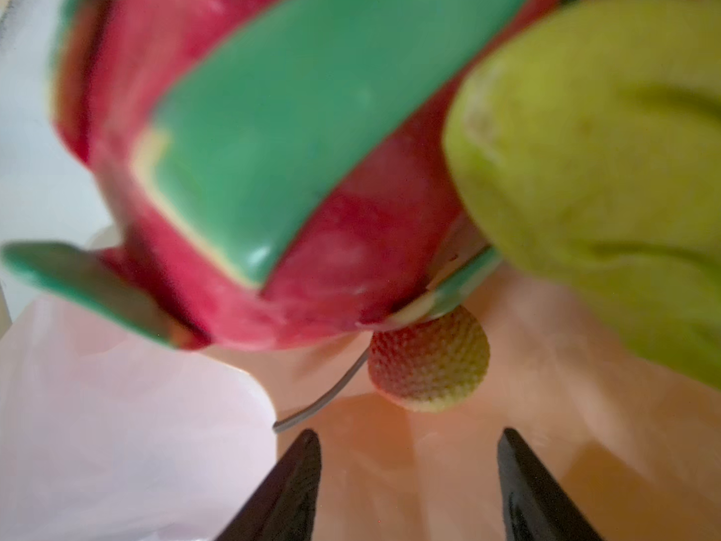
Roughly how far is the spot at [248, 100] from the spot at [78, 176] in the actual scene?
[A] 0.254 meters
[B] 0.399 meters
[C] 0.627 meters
[B]
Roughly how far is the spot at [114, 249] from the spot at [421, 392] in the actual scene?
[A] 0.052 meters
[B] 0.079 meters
[B]
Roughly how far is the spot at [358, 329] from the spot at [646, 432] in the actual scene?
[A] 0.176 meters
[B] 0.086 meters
[B]
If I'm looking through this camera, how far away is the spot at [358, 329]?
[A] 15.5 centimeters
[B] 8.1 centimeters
[B]
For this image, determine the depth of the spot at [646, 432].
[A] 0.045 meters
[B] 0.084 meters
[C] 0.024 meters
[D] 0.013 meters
[B]
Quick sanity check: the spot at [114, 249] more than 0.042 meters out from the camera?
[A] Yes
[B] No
[A]
